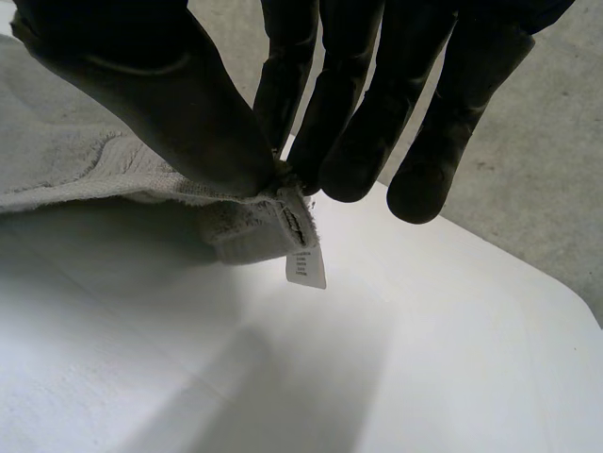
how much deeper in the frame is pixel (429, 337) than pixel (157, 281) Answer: 2.7 inches
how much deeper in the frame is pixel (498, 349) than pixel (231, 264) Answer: 2.4 inches
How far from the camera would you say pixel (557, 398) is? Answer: 12.9 inches
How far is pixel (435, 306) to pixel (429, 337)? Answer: 2.3 inches
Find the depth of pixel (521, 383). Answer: 12.7 inches
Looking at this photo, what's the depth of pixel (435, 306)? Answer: 14.6 inches
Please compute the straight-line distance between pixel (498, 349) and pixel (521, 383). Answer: 1.4 inches
